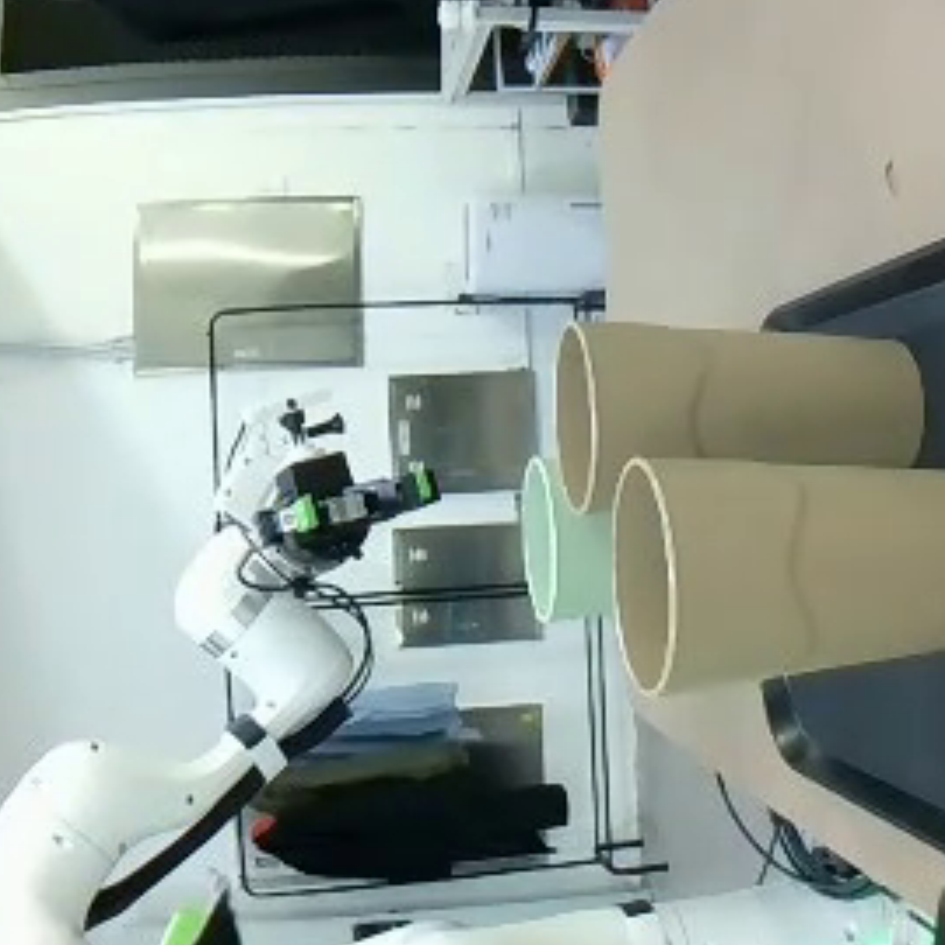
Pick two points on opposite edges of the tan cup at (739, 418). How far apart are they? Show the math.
Physical size ≈ 16.8 cm
Endpoints: (558, 418), (922, 418)
Apparent size = 922 - 558 = 364 px
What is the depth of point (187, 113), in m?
4.143
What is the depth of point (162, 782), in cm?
103.9
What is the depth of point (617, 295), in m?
1.128
